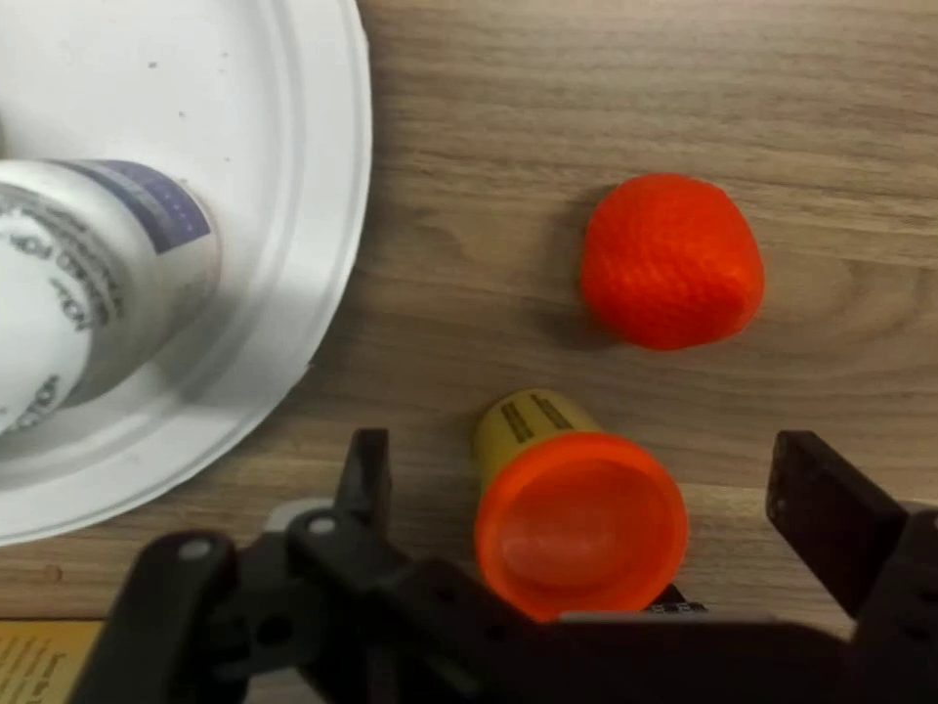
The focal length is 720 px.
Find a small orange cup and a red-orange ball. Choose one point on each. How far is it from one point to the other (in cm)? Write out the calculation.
Small orange cup: pixel (581, 521), depth ~ 17.2 cm
Red-orange ball: pixel (672, 280), depth ~ 16.5 cm
Difference in the image plane ~ 6.1 cm
Depth difference = 17.2 - 16.5 = 0.7 cm
Straight-line distance = sqrt(difference in the image plane**2 + depth difference**2) = sqrt(6.1**2 + 0.7**2) = 6.1 cm
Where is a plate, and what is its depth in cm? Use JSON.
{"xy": [212, 89], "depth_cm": 17.9}
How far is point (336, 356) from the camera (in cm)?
20.7
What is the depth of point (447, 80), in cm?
18.7
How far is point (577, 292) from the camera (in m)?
0.209
